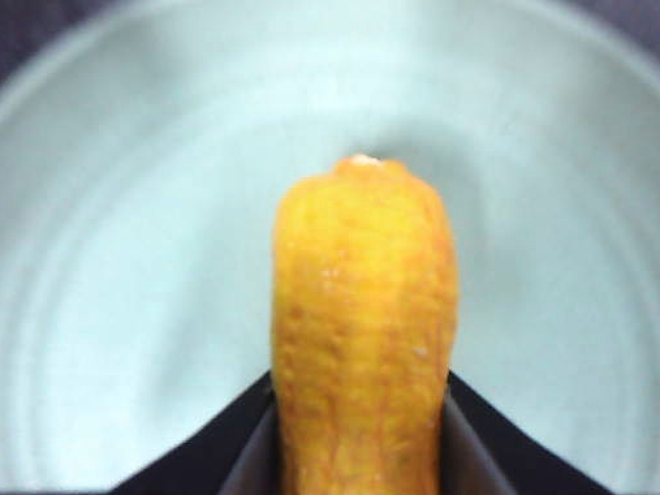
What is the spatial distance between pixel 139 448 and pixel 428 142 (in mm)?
106

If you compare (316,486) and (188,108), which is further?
(188,108)

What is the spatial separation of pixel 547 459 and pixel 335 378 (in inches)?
1.43

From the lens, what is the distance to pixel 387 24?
5.36 inches

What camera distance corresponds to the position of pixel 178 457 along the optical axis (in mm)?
90

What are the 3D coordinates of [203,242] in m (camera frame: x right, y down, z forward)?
(-0.032, -0.001, 0.151)

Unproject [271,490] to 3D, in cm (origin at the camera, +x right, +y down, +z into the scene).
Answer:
(-1.1, 4.6, 11.0)

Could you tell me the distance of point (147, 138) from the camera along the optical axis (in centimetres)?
14.6

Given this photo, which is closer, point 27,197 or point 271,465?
point 271,465

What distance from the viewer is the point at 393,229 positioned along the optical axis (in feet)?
0.348

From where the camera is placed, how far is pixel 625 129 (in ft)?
0.428

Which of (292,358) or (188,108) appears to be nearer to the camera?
(292,358)

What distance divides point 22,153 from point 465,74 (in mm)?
103

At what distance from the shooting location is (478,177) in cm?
14.5

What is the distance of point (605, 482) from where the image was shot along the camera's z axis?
0.460 ft

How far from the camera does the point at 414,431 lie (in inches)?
3.96

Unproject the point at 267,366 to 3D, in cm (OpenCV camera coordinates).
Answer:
(-1.6, 3.0, 14.8)

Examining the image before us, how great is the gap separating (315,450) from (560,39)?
0.328 feet

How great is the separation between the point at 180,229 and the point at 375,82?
6.1cm

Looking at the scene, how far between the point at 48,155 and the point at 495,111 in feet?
0.344

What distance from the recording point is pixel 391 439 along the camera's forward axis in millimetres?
98
